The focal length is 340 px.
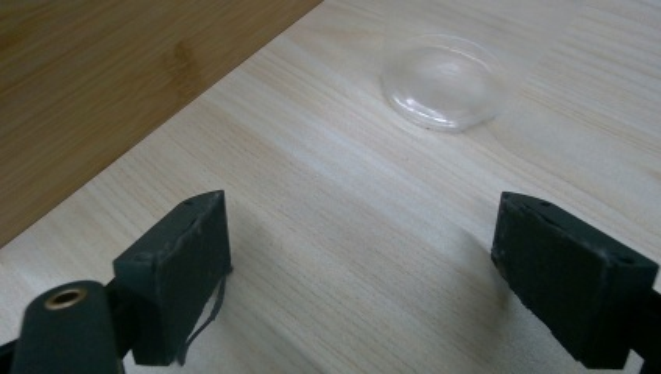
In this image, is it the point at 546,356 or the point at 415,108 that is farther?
the point at 415,108

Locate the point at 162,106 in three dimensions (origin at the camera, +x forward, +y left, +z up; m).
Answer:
(0.123, 0.061, 0.029)

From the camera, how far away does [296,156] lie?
0.120 metres

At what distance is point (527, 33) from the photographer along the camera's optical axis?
0.082 metres

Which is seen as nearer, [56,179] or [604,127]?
[56,179]

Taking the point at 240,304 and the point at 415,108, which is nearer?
the point at 240,304

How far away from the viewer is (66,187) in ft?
0.360

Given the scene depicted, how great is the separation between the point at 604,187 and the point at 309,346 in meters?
0.109

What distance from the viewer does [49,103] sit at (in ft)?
0.304

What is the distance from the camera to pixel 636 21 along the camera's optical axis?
15.4cm

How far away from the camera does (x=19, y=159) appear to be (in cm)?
9.4

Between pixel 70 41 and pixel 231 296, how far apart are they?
0.081 metres

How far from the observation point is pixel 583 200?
0.111m

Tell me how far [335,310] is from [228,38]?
10.7cm

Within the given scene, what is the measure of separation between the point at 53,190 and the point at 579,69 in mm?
201

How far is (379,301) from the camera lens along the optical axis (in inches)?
3.75

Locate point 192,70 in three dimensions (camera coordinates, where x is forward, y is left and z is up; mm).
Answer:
(125, 51, 43)
